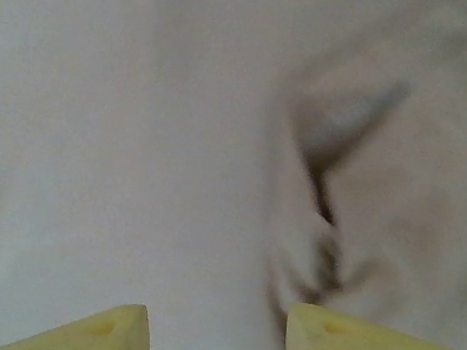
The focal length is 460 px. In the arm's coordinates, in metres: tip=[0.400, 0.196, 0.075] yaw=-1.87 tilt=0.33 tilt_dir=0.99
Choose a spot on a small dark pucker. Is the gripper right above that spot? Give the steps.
Small dark pucker: at (323, 156)
Going straight down, the gripper lands at: (274, 205)
Offset right in the image ≈ 0.013 m
Offset up in the image ≈ 0.018 m
Image right, in the arm's axes = (cos(yaw), sin(yaw)) = (cos(-1.87), sin(-1.87)) = (-0.295, -0.956)
Image up, in the arm's axes = (-sin(yaw), cos(yaw)) = (0.956, -0.295)
Move = offset right · image right + offset up · image up = 0.013 · (-0.295, -0.956) + 0.018 · (0.956, -0.295) = (0.013, -0.018) m
New position = tip + move = (0.400, 0.196) + (0.013, -0.018) = (0.413, 0.178) m
Distance to move = √(0.013² + (-0.018)²) = 0.022 m
Lined up (within 0.02 m)? 0.022 ≥ 0.02, so no
